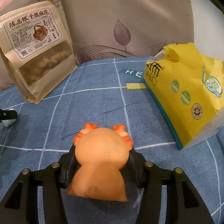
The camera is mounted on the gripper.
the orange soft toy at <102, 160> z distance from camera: 0.076 m.
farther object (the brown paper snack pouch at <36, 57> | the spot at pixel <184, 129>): The brown paper snack pouch at <36, 57>.
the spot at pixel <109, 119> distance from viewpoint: 0.150 m.
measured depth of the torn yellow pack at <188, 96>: 0.091 m.
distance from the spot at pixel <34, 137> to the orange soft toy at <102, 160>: 0.133 m.
